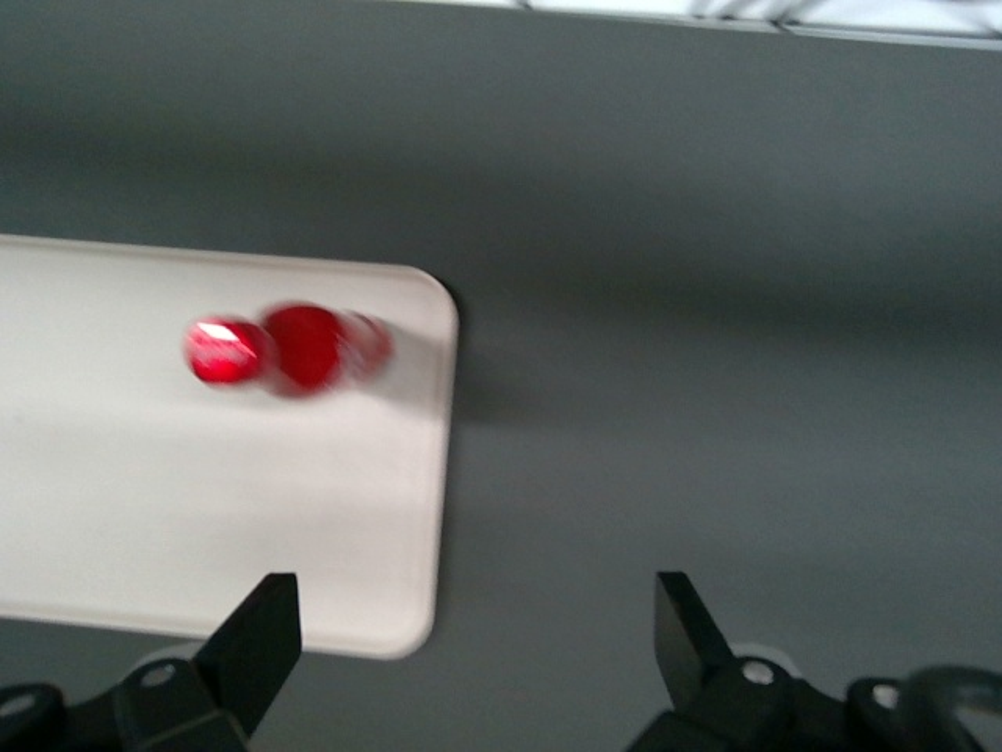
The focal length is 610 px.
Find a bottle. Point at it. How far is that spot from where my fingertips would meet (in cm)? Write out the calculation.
Where the fingertips would meet: pixel (470, 584), depth ~ 15.5 cm
Bottle: pixel (307, 348), depth ~ 28.7 cm
Ahead = object depth - fingertip depth = 28.7 - 15.5 = 13.2 cm
Right of the fingertips ~ -8.6 cm
Down from the fingertips ~ -6.7 cm
Straight-line distance = sqrt(ahead**2 + right**2 + down**2) = sqrt(13.2**2 + (-8.6)**2 + (-6.7)**2) = 17.1 cm
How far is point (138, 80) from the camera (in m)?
0.421
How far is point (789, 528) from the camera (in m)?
0.418
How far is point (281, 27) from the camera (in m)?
0.418
